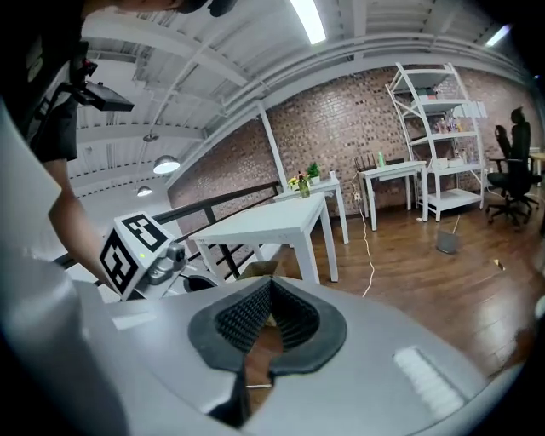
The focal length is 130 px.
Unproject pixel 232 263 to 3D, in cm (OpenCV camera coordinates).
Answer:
(-41.4, 47.9, 120.6)

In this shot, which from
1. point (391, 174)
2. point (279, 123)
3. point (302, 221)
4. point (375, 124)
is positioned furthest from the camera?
point (279, 123)

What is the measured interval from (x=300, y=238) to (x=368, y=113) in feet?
7.194

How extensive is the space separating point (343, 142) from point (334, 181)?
86.9 centimetres

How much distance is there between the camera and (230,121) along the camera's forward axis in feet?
7.038

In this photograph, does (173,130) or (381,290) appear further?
(173,130)

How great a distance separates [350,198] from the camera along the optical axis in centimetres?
186.0

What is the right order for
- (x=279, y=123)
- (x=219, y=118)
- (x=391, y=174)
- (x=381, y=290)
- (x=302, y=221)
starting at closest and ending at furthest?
1. (x=302, y=221)
2. (x=381, y=290)
3. (x=391, y=174)
4. (x=279, y=123)
5. (x=219, y=118)

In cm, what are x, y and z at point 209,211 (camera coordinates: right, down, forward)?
(-58.0, -3.5, 108.6)

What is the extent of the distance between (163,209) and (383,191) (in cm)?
688.4

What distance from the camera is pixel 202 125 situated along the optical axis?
248.3 centimetres

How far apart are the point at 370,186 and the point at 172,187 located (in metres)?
6.173

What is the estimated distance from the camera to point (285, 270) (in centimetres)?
131.0

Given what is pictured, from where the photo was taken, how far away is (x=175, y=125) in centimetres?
203.8

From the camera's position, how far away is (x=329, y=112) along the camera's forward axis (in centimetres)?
155.1

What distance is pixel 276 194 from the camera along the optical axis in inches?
87.13

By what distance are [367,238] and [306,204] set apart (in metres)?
1.189

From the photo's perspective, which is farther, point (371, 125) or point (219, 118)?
point (219, 118)

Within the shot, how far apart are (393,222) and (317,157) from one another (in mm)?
1451

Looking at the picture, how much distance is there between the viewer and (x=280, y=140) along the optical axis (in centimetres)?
204.2

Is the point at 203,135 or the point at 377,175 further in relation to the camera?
the point at 203,135

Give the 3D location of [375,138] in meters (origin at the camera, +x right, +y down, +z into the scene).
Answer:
(1.450, -1.105, 1.398)

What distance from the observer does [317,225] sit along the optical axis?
2.171m
